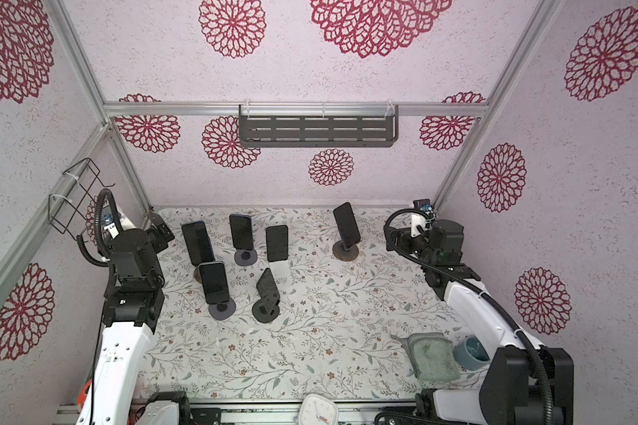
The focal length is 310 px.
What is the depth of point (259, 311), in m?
0.949
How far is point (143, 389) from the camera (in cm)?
81.2
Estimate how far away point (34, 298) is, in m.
0.707
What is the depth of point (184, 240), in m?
0.942
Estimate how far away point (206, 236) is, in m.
0.944
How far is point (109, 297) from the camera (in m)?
0.531
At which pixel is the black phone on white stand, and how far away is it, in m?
(276, 233), 0.960 m
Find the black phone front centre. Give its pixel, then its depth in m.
(268, 289), 0.875 m
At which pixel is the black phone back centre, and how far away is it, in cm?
(242, 234), 99.6 cm
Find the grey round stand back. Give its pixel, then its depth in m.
(245, 258), 1.084 m
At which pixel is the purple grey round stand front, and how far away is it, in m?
(220, 311), 0.952 m
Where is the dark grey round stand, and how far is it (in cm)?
(265, 311), 88.6 cm
